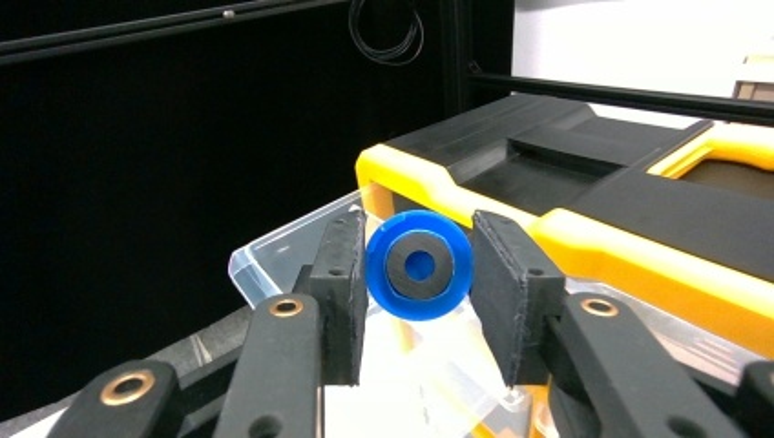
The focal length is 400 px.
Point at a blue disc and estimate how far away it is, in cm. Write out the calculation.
Location: (407, 223)
Opposite edges: (418, 210), (418, 320)
Span in pixels = 320 - 210 = 110 px
Physical span ≈ 2.7 cm
Distance from the camera = focal length * physical span / span in pixels = 400 * 2.7 / 110 = 9.8 cm
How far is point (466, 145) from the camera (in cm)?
23.0
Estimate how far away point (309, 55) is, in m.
1.211
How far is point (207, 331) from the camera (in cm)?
133.7
